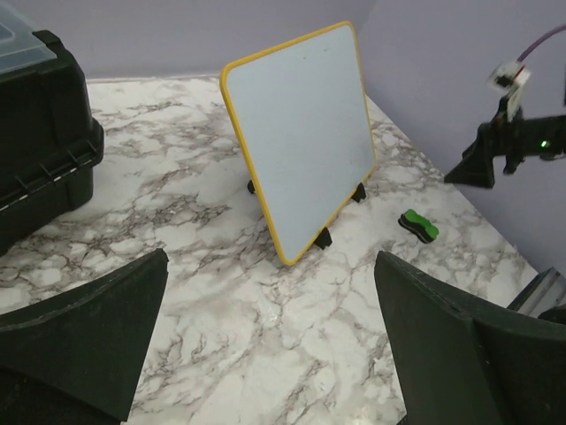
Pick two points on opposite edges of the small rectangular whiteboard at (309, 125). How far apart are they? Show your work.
True size ≈ 27.9 cm
Edges: (282, 44), (338, 210)
Size in pixels = √((338 − 282)² + (210 − 44)²) = 175 px
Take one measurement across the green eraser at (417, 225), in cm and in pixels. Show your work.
True size ≈ 7.4 cm
Edges: (403, 214), (435, 238)
Size in pixels = √((435 − 403)² + (238 − 214)²) = 40 px
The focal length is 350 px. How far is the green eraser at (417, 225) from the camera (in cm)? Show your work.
Distance = focal length × true size ÷ size in pixels = 350 × 7.4 ÷ 40 = 64.8 cm
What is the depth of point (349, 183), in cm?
63.3
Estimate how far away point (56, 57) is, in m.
0.321
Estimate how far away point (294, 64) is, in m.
0.472
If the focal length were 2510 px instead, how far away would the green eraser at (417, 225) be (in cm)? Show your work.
Distance = focal length × true size ÷ size in pixels = 2510 × 7.4 ÷ 40 = 464.4 cm
